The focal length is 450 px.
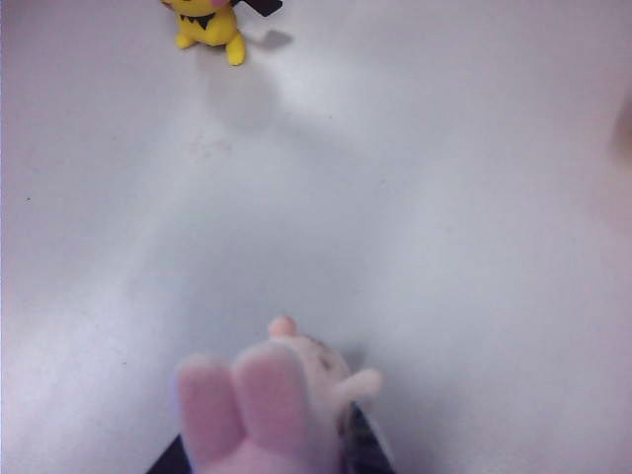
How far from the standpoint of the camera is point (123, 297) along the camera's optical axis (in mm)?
153

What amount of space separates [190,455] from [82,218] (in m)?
0.117

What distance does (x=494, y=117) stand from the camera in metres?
0.158

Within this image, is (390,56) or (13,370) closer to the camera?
(13,370)

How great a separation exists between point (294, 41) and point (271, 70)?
16mm

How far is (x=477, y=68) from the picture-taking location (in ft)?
0.543

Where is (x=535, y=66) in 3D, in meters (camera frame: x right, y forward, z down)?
(0.077, 0.163, -0.061)

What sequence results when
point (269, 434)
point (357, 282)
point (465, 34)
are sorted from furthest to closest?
point (465, 34) → point (357, 282) → point (269, 434)

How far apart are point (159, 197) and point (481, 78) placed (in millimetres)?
125

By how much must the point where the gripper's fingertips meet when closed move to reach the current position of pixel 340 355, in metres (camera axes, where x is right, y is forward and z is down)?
(0.015, 0.042, -0.001)

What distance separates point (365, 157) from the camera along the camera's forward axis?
0.159 m

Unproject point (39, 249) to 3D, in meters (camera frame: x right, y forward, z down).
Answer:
(-0.102, 0.164, 0.005)

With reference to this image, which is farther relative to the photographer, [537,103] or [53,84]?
[53,84]

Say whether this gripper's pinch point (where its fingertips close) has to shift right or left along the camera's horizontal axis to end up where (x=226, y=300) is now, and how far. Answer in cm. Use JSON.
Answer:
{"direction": "left", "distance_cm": 2.2}

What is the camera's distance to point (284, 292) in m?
0.147

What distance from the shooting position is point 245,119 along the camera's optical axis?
17.1 centimetres

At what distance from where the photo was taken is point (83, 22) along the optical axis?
0.199 m

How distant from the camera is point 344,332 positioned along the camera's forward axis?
0.140m

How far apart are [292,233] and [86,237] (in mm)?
76

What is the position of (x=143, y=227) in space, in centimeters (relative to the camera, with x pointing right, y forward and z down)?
(-6.4, 16.1, -0.3)

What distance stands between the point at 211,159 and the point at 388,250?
0.074 meters

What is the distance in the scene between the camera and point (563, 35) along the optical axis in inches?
6.52

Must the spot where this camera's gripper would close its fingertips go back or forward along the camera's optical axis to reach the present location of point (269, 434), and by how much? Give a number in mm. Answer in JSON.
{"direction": "back", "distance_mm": 21}

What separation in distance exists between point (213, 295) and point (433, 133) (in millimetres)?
94

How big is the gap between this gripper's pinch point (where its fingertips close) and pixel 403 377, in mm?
50

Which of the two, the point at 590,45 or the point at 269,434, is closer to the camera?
the point at 269,434

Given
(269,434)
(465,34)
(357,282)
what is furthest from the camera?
(465,34)
